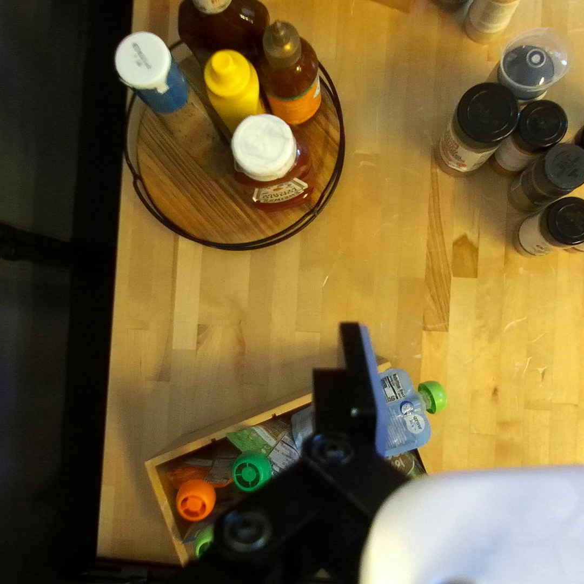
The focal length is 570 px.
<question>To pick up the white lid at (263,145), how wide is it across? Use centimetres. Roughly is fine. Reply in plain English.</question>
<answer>Edge to edge, the white lid at (263,145) spans 5cm.</answer>
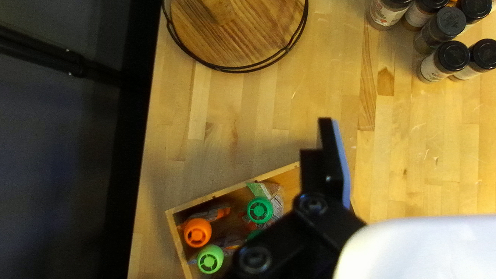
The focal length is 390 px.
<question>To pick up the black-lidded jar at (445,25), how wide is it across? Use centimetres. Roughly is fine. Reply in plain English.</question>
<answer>Edge to edge, the black-lidded jar at (445,25) spans 4cm.</answer>
